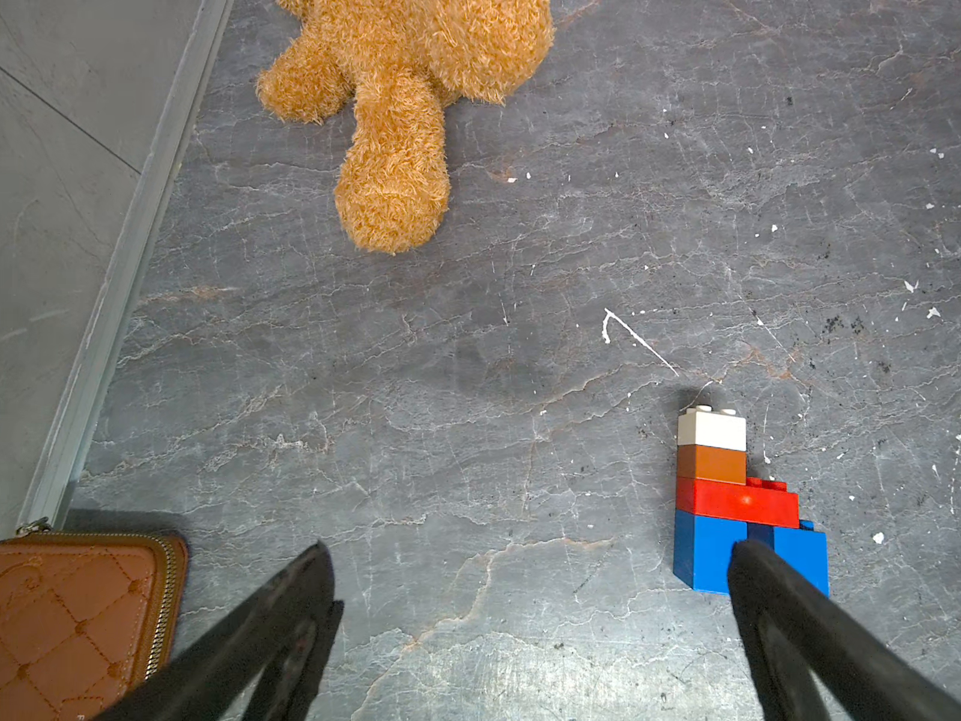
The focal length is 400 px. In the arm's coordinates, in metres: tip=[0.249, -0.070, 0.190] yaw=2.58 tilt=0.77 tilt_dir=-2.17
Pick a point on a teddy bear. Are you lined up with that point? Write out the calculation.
Teddy bear: pixel (397, 93)
Going straight down, the gripper lands at: (526, 514)
Gap right in the picture ≈ -0.088 m
Gap up in the picture ≈ 0.254 m
Picture right, in the arm's axes = (cos(yaw), sin(yaw)) = (cos(2.58), sin(2.58)) = (-0.846, 0.533)
Picture up, in the arm's axes = (-sin(yaw), cos(yaw)) = (-0.533, -0.846)
Move = gap right × picture right + gap up × picture up = -0.088 × (-0.846, 0.533) + 0.254 × (-0.533, -0.846) = (-0.061, -0.262) m
New position = tip + move = (0.249, -0.070) + (-0.061, -0.262) = (0.188, -0.332) m
Distance to move = √((-0.061)² + (-0.262)²) = 0.269 m
Lined up (within 0.02 m)? 0.269 ≥ 0.02, so no
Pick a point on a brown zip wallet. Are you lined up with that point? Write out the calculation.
Brown zip wallet: pixel (67, 619)
Going straight down, the gripper lands at: (526, 514)
Gap right in the picture ≈ -0.250 m
Gap up in the picture ≈ -0.046 m
Picture right, in the arm's axes = (cos(yaw), sin(yaw)) = (cos(2.58), sin(2.58)) = (-0.846, 0.533)
Picture up, in the arm's axes = (-sin(yaw), cos(yaw)) = (-0.533, -0.846)
Move = gap right × picture right + gap up × picture up = -0.250 × (-0.846, 0.533) + (-0.046) × (-0.533, -0.846) = (0.236, -0.094) m
New position = tip + move = (0.249, -0.070) + (0.236, -0.094) = (0.485, -0.164) m
Distance to move = √(0.236² + (-0.094)²) = 0.254 m
Lined up (within 0.02 m)? 0.254 ≥ 0.02, so no
